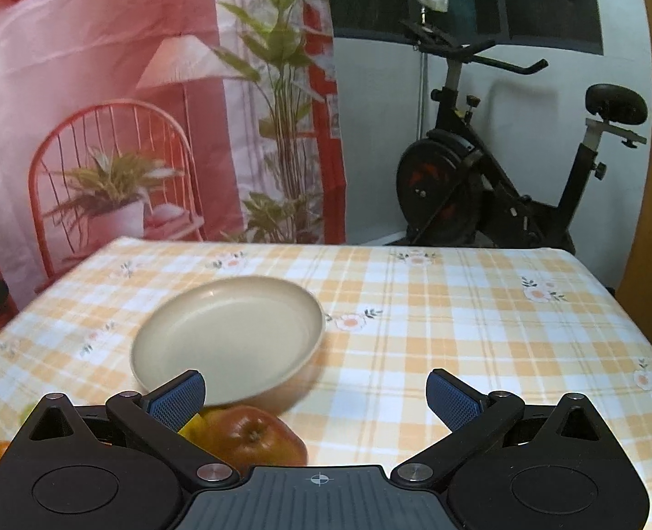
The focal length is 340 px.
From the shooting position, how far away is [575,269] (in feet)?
1.356

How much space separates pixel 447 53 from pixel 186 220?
92.4cm

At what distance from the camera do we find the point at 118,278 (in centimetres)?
48.8

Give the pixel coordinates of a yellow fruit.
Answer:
(193, 427)

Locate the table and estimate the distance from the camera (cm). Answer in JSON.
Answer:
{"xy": [468, 338], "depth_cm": 31.0}

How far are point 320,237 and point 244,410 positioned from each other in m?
0.961

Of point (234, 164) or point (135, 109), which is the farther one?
point (234, 164)

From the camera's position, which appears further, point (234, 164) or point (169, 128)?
point (234, 164)

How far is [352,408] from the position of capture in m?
0.252

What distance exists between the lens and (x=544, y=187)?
114.1 centimetres

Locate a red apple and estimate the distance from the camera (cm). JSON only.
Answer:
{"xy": [253, 436], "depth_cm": 16.9}

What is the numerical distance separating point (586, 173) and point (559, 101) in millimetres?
414

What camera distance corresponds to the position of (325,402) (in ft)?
0.852

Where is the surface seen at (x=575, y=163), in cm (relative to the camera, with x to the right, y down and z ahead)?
(74.8, -32.3, 79.2)

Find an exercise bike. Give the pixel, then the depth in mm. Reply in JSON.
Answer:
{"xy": [512, 210], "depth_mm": 873}

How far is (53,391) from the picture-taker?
10.40 inches

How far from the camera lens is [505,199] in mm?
880

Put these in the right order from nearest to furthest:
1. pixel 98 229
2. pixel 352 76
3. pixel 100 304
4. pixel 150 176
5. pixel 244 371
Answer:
pixel 244 371 → pixel 100 304 → pixel 98 229 → pixel 150 176 → pixel 352 76

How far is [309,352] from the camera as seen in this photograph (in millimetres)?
277

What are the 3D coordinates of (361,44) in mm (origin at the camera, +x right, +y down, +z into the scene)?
(161, -970, 1264)

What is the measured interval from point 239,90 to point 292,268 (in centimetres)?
58.4
